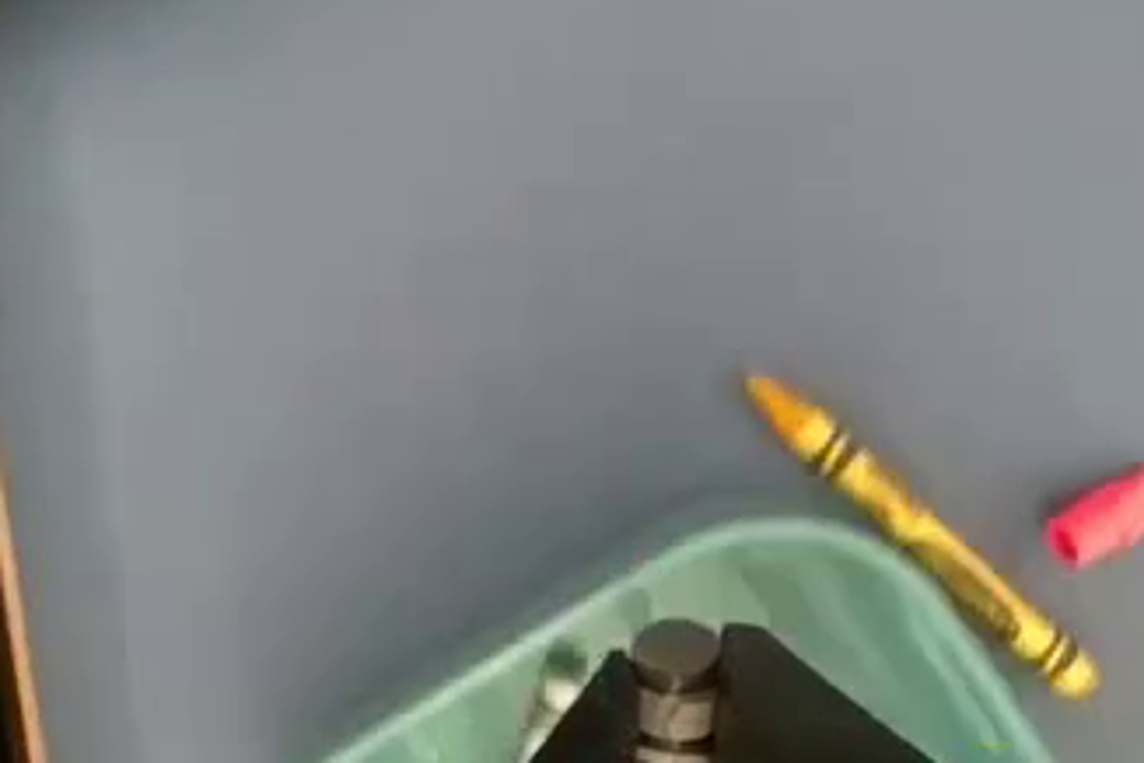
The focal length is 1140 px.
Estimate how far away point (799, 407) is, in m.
0.21
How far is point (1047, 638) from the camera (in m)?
0.22
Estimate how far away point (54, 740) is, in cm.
25.4
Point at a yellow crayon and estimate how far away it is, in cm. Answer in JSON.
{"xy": [816, 439], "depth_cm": 21.5}
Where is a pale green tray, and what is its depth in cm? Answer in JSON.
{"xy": [809, 579], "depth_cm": 22.4}
